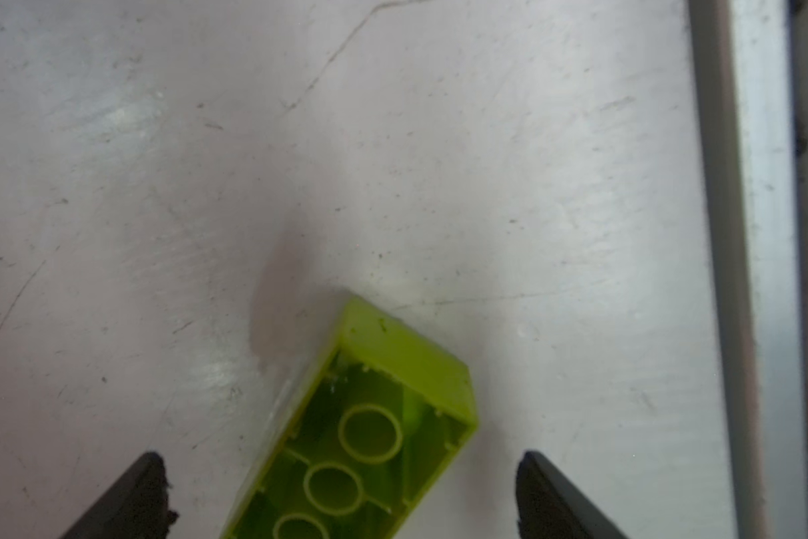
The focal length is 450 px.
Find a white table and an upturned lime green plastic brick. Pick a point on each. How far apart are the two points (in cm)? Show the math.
White table: pixel (45, 181), depth ≈ 11.1 cm
Upturned lime green plastic brick: pixel (351, 451), depth ≈ 9.3 cm
Difference in the image plane ≈ 9.3 cm
Depth difference = 11.1 − 9.3 = 1.8 cm
Distance = √(difference in the image plane² + depth difference²) = √(9.3² + 1.8²) = 9.5 cm
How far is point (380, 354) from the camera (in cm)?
8.7
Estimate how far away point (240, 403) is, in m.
0.120
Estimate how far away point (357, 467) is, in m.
0.095
